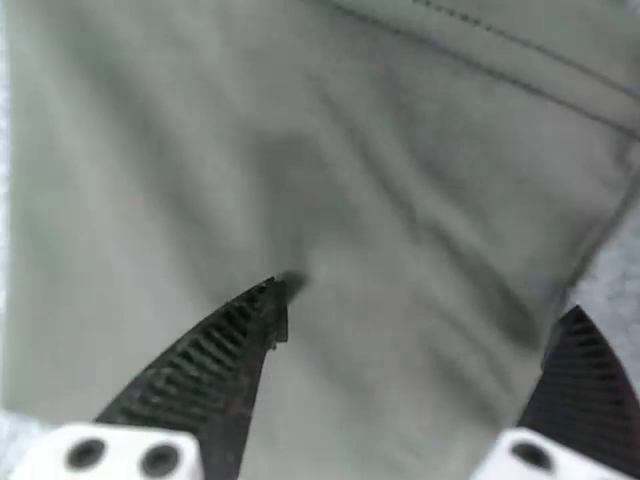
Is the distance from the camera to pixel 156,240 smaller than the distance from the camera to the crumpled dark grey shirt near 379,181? no
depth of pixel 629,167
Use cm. around 12.2 centimetres
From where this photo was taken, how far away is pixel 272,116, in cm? around 13.0 centimetres
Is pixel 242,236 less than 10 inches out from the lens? yes
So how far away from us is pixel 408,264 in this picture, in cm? around 13.5 centimetres
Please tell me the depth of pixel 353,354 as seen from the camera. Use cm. around 14.9 centimetres
